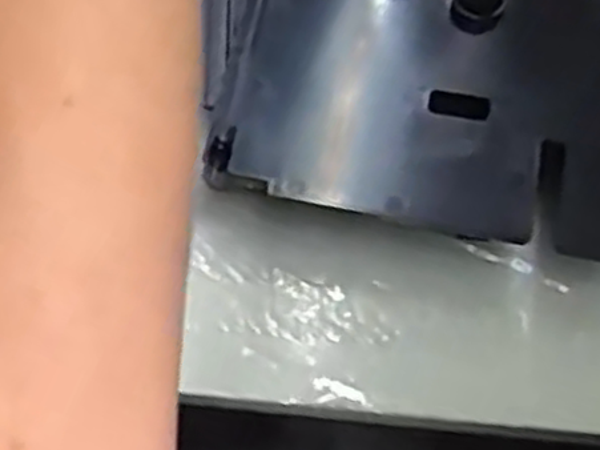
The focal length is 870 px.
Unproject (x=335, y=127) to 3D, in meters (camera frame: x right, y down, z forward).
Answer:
(0.012, -0.036, 0.344)

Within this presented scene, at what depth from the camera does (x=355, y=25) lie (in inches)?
14.57

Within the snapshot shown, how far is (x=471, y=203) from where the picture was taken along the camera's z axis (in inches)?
13.20

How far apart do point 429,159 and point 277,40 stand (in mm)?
79

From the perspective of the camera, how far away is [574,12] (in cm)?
38.3

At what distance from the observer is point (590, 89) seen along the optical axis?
36.3 centimetres

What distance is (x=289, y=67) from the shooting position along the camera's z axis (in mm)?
355

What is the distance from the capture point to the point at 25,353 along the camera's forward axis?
0.132m

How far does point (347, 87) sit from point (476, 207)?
6.8 centimetres

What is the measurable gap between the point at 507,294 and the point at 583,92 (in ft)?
0.267

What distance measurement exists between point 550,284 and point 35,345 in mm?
259

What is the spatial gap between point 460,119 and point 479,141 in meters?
0.012

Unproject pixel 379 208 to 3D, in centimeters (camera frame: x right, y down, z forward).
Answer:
(2.8, -0.5, 33.3)

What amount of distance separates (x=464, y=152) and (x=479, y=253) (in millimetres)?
40

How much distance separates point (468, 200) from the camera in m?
0.336

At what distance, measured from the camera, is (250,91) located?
349 mm

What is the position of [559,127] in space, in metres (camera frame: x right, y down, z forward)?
(0.095, -0.035, 0.354)

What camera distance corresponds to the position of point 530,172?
1.140ft
